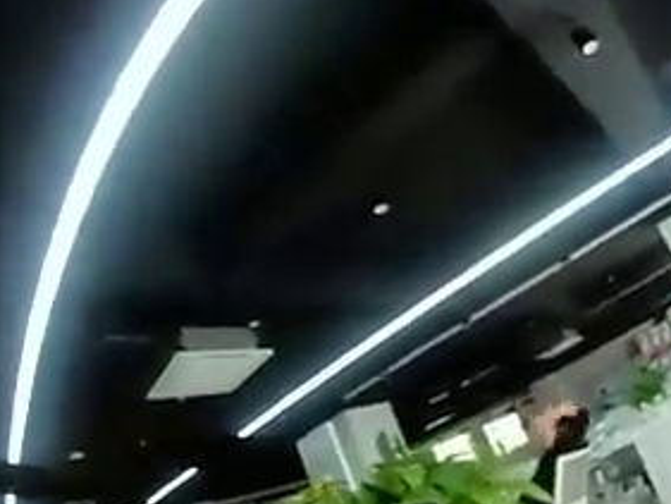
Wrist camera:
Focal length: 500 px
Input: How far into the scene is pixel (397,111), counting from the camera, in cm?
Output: about 260.4 cm
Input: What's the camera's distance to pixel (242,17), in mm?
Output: about 1966 mm
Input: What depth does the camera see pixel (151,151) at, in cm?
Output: about 242.2 cm
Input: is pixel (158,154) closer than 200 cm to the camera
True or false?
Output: false
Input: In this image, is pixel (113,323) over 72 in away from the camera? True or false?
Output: true
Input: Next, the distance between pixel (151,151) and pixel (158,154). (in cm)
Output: about 4.2 cm
